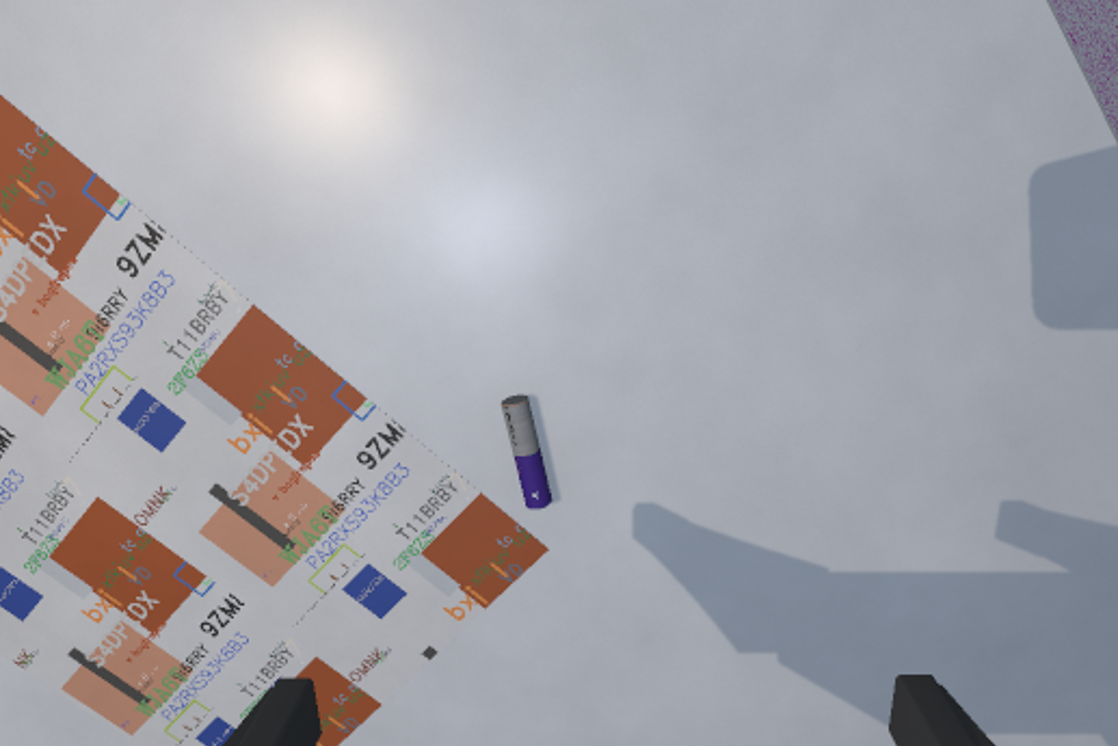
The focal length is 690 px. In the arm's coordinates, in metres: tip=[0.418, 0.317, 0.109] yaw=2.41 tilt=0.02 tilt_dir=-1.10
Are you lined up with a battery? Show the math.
Battery: pixel (526, 453)
Where the gripper would land: (604, 420)
Gap right in the image ≈ -0.029 m
Gap up in the image ≈ -0.008 m
Image right, in the arm's axes = (cos(yaw), sin(yaw)) = (cos(2.41), sin(2.41)) = (-0.744, 0.668)
Image up, in the arm's axes = (-sin(yaw), cos(yaw)) = (-0.668, -0.744)
Move = gap right × image right + gap up × image up = -0.029 × (-0.744, 0.668) + (-0.008) × (-0.668, -0.744) = (0.027, -0.013) m
Goal = tip + move = (0.418, 0.317) + (0.027, -0.013) = (0.445, 0.304) m
Distance to move = √(0.027² + (-0.013)²) = 0.030 m
Lined up (within 0.02 m)? 0.030 ≥ 0.02, so no
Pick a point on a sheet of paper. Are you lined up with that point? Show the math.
Sheet of paper: pixel (104, 433)
Where the gripper would land: (604, 420)
Gap right in the image ≈ -0.198 m
Gap up in the image ≈ -0.004 m
Image right, in the arm's axes = (cos(yaw), sin(yaw)) = (cos(2.41), sin(2.41)) = (-0.744, 0.668)
Image up, in the arm's axes = (-sin(yaw), cos(yaw)) = (-0.668, -0.744)
Move = gap right × image right + gap up × image up = -0.198 × (-0.744, 0.668) + (-0.004) × (-0.668, -0.744) = (0.150, -0.129) m
Goal = tip + move = (0.418, 0.317) + (0.150, -0.129) = (0.568, 0.188) m
Distance to move = √(0.150² + (-0.129)²) = 0.198 m
Lined up (within 0.02 m)? 0.198 ≥ 0.02, so no
